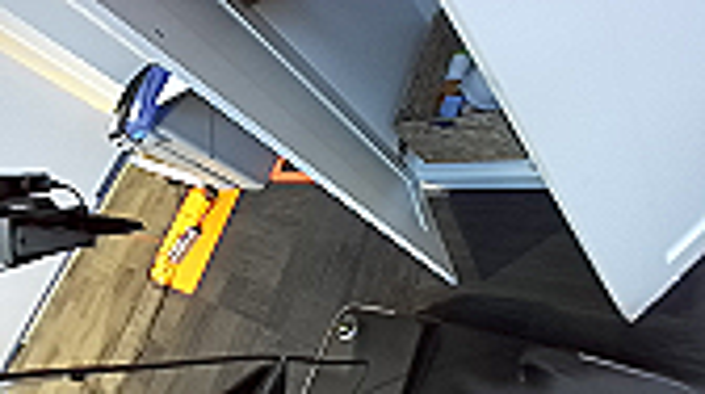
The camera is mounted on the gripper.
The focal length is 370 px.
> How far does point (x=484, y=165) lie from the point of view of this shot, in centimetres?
106.0 centimetres
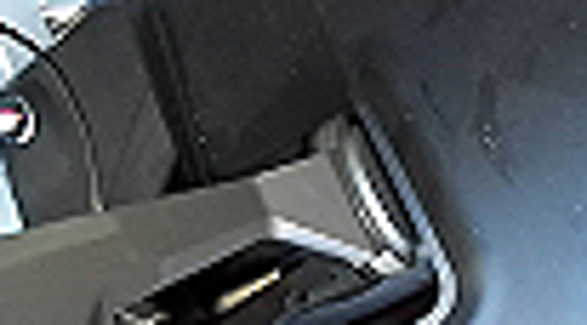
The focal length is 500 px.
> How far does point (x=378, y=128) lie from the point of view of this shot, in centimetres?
37.8 centimetres
